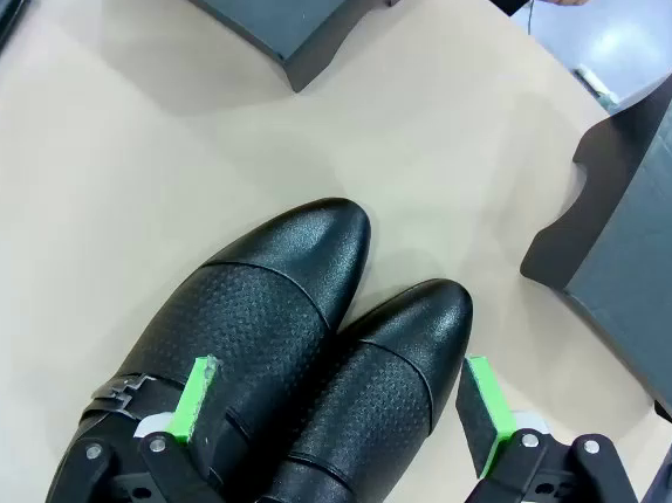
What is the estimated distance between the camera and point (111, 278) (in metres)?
0.24

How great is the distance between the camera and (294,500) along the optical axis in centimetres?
15.8

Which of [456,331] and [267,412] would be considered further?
[456,331]

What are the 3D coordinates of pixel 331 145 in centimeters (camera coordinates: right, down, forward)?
(-0.3, -7.1, 27.8)

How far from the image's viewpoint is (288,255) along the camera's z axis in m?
0.22

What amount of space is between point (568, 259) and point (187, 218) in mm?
244

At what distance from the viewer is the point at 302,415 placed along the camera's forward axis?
19.4 cm

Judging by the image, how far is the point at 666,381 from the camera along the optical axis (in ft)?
0.76

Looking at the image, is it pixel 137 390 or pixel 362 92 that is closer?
pixel 137 390

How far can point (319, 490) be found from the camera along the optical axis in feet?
0.54

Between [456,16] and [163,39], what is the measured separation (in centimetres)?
23.9

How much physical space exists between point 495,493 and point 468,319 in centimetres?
16.9

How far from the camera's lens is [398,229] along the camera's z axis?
0.911 feet

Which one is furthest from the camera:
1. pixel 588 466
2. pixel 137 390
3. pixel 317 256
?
pixel 317 256

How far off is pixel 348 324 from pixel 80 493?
187mm

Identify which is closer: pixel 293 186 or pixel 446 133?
pixel 293 186

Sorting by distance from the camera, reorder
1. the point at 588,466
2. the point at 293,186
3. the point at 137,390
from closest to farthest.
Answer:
the point at 588,466, the point at 137,390, the point at 293,186

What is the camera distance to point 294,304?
0.21 metres

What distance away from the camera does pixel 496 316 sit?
0.926ft

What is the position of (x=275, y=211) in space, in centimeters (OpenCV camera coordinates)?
(-3.8, -2.5, 26.5)

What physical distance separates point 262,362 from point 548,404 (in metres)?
0.22

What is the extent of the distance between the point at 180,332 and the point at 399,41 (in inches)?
10.25

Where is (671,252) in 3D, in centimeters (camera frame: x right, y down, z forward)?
(23.3, 0.1, 22.9)
